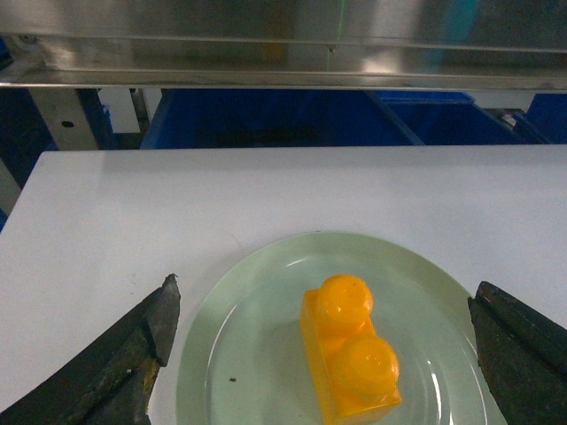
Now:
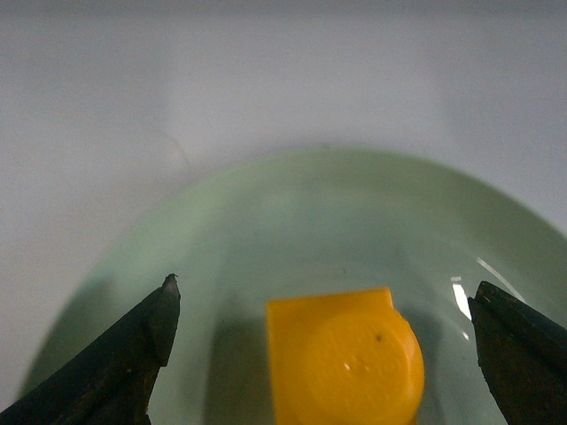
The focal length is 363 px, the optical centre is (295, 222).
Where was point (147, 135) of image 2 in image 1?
[215, 233]
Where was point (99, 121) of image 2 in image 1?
[186, 226]
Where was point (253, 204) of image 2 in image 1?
[283, 263]
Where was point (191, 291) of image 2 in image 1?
[254, 308]
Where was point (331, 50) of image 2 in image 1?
[313, 186]
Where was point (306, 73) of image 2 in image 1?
[300, 198]
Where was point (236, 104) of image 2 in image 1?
[263, 215]
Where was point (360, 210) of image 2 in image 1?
[339, 265]
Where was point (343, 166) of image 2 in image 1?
[328, 242]
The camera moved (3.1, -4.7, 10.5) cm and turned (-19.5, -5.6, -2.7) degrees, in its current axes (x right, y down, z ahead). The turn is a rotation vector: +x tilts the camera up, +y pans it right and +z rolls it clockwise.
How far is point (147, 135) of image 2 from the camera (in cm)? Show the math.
Match in image 1: (215, 233)
Lens distortion: small
Without the rotation = (215, 233) rotated by (19.5, 5.6, 2.7) degrees = (251, 103)
Parallax in x = 251 - 147 = 104 px
Pixels from centre = 251 - 295 = -44 px
Depth = (focal length * move right - pixels from centre * move ahead) / parallax = (363 * 3.1 - (-44) * 10.5) / 104 = (1125.3 - (-462)) / 104 = 1587.3 / 104 = 15.3 cm
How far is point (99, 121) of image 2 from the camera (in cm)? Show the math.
Match in image 1: (186, 226)
Lens distortion: small
Without the rotation = (186, 226) rotated by (19.5, 5.6, 2.7) degrees = (222, 95)
Parallax in x = 222 - 99 = 123 px
Pixels from centre = 222 - 295 = -73 px
Depth = (focal length * move right - pixels from centre * move ahead) / parallax = (363 * 3.1 - (-73) * 10.5) / 123 = (1125.3 - (-766.5)) / 123 = 1891.8 / 123 = 15.4 cm
